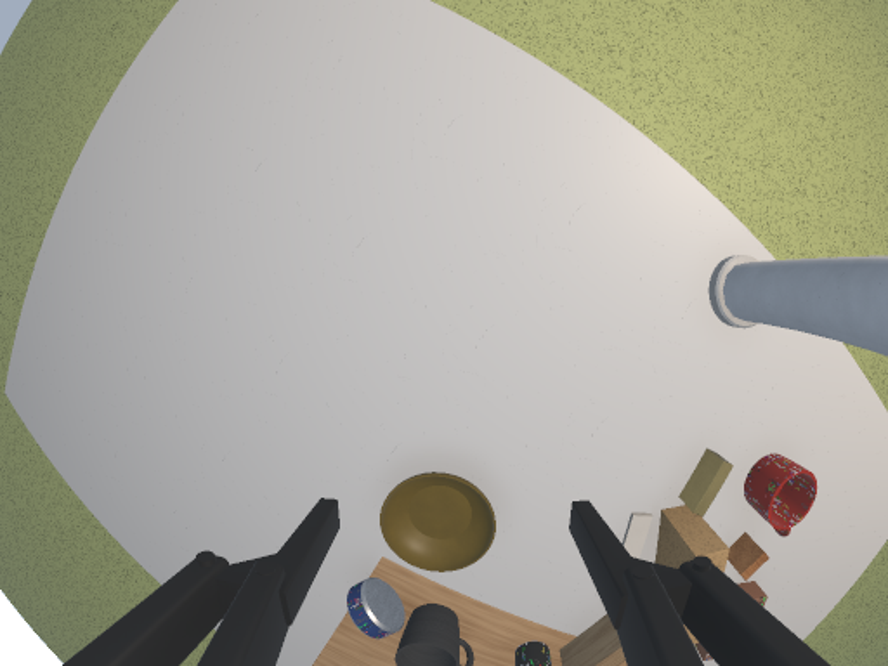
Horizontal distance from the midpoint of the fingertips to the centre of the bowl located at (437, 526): 21.6 centimetres
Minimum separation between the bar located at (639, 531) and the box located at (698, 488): 4.3 centimetres
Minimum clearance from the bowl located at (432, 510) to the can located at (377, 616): 6.8 centimetres
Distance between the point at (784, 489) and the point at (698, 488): 17.6 centimetres
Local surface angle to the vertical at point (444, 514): 90 degrees
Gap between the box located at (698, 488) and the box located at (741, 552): 12.9 centimetres
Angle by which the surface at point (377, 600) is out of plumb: 1 degree
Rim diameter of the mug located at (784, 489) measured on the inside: 7.7 centimetres
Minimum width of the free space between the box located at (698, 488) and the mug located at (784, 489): 7.1 centimetres
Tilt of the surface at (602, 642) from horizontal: 90 degrees
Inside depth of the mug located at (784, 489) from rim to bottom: 6.8 centimetres
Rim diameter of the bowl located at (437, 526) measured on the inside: 13.5 centimetres
